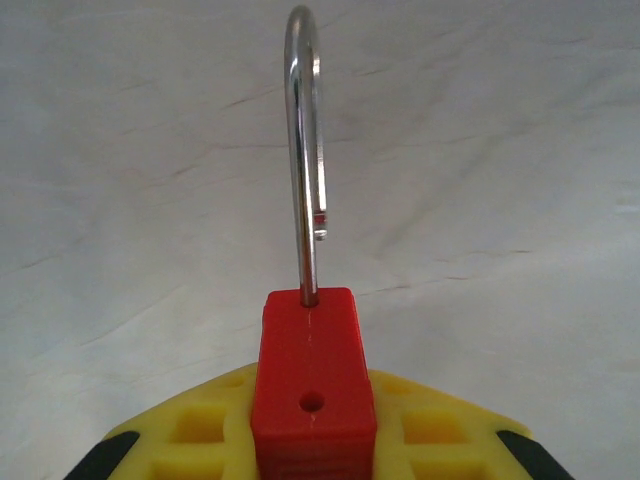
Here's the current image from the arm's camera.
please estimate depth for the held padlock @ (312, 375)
7.0 cm
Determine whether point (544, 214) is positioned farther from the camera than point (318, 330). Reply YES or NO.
YES
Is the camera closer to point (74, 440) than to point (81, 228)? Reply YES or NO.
NO
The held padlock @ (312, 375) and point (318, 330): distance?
1.2 cm
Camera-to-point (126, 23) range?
16.1 cm
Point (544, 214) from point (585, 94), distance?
4.4 cm
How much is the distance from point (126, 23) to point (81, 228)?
10.1 cm
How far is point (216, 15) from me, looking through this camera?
15.2 cm
